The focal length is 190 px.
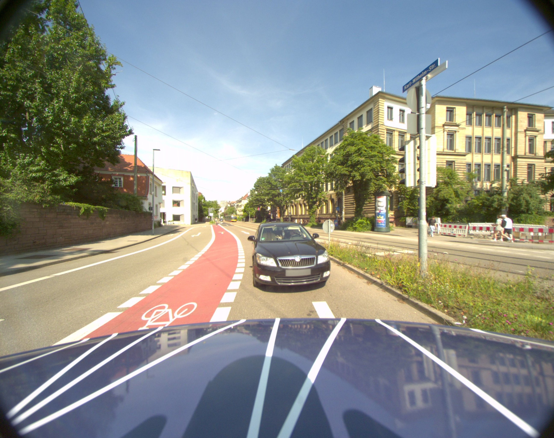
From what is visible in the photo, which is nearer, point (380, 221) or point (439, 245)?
point (439, 245)

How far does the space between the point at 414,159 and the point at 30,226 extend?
15644 mm

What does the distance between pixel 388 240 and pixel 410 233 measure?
8020 millimetres

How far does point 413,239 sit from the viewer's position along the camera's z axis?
15.8 m

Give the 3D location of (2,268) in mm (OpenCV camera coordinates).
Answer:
(-9716, 1680, 6860)

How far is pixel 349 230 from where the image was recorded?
972 inches

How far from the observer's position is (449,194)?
2144 centimetres

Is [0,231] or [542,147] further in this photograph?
[542,147]

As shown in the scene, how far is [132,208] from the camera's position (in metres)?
20.5

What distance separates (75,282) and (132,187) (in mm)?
26004

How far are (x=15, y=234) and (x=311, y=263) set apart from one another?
12.8 m

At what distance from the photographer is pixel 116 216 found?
661 inches

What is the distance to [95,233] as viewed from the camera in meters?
13.7

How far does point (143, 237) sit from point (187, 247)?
8.23 meters

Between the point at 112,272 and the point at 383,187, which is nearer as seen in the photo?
the point at 112,272

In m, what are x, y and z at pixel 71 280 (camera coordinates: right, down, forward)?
(-6.17, 1.78, 5.80)

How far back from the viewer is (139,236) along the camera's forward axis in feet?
61.5

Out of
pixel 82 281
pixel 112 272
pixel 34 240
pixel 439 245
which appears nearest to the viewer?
pixel 82 281

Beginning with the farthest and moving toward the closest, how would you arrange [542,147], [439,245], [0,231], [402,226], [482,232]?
1. [542,147]
2. [402,226]
3. [482,232]
4. [439,245]
5. [0,231]

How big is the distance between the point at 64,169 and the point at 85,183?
309cm

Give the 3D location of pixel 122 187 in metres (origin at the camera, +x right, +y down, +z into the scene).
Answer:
(-21.01, -4.52, 26.21)

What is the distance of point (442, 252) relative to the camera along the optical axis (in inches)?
363

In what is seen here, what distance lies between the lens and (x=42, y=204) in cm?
963
